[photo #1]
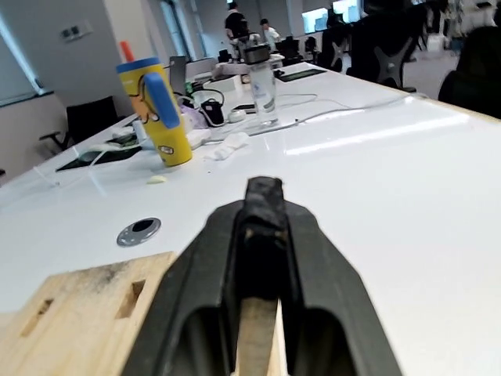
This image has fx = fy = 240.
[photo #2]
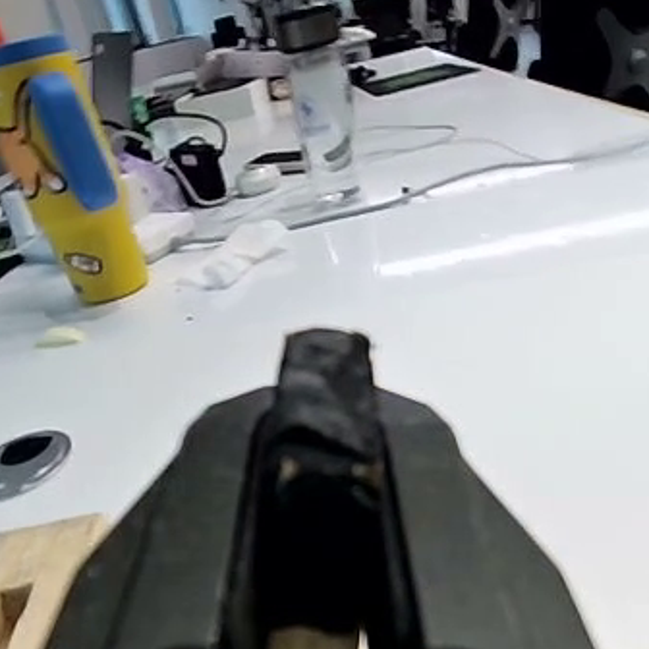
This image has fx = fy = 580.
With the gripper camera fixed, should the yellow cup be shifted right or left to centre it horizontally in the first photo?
Right.
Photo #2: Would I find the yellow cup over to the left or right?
Left.
